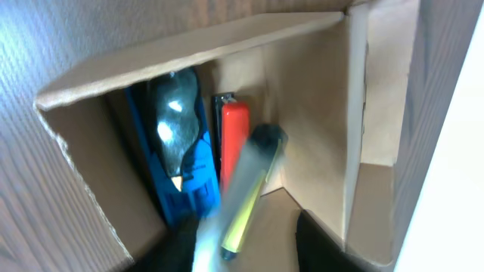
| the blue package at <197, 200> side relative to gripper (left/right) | left |
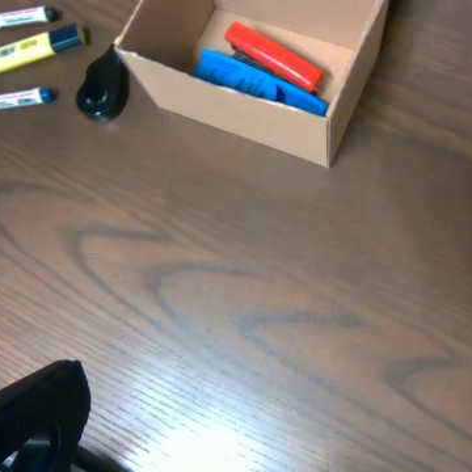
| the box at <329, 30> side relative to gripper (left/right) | right |
